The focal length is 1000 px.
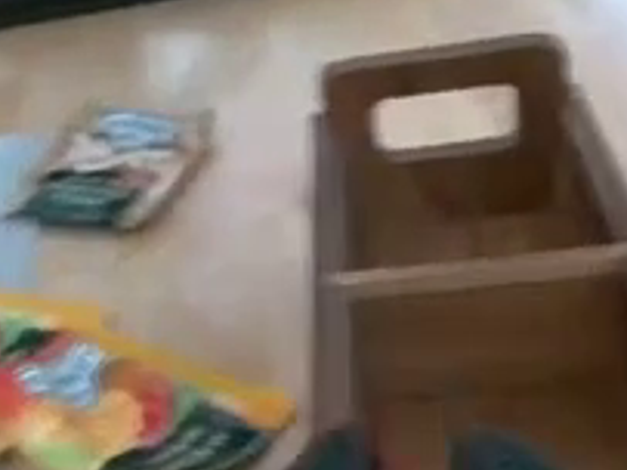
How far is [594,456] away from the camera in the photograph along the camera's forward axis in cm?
23.4

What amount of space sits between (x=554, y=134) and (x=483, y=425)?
9.5 centimetres

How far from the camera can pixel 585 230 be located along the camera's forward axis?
290 mm

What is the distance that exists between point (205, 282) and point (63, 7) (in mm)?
259

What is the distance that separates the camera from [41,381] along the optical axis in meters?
0.275

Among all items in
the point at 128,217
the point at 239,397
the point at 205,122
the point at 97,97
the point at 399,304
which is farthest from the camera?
the point at 97,97

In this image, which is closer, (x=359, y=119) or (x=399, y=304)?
(x=399, y=304)

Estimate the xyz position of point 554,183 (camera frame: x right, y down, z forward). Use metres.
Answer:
(0.072, -0.015, 0.302)

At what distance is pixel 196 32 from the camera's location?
48.5cm

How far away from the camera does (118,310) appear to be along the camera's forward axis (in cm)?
31.3

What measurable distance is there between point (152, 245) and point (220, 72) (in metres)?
0.129

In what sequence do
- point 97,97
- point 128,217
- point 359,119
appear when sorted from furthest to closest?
point 97,97 > point 128,217 > point 359,119

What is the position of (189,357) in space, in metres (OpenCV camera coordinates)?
(-0.036, 0.035, 0.289)

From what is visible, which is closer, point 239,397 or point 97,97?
point 239,397

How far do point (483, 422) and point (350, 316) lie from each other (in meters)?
0.048

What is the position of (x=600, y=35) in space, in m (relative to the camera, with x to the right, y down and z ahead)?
(0.121, -0.084, 0.427)

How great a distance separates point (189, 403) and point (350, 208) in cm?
7.1

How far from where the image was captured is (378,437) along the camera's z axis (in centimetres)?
24.6

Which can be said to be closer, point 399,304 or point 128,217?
point 399,304

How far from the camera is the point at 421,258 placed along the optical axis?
1.004 ft

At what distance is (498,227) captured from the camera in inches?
12.18

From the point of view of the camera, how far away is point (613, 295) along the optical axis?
232mm

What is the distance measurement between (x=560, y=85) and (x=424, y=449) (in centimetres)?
11.3
